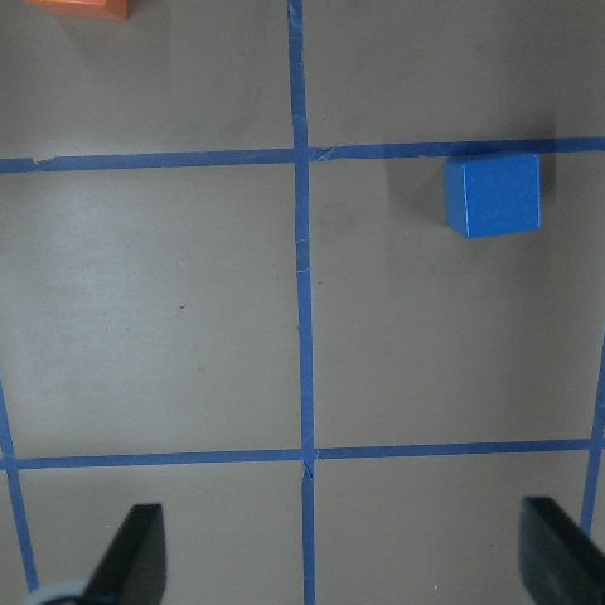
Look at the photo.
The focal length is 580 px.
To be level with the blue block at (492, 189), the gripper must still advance 0.22 m.
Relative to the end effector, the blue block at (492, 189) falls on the right.
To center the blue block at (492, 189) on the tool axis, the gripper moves 0.11 m right and 0.11 m up.
